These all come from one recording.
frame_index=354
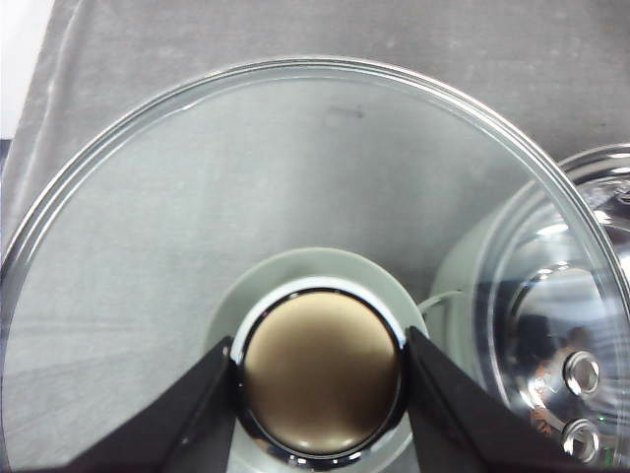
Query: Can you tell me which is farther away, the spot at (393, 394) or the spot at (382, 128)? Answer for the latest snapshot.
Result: The spot at (382, 128)
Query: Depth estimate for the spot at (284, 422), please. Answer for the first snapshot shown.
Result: About 107mm
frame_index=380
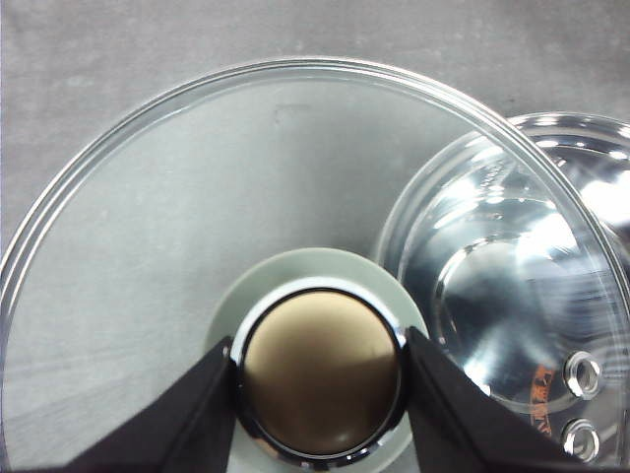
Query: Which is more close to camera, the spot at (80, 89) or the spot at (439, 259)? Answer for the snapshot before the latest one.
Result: The spot at (439, 259)
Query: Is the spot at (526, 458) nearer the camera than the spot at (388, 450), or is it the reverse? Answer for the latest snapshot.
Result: The spot at (526, 458)
